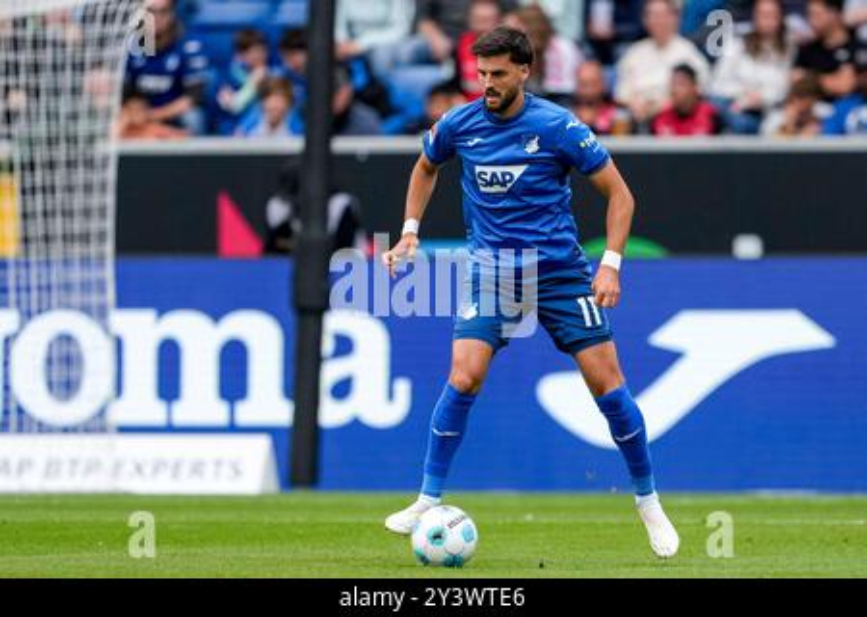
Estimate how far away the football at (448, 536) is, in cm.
1038.3
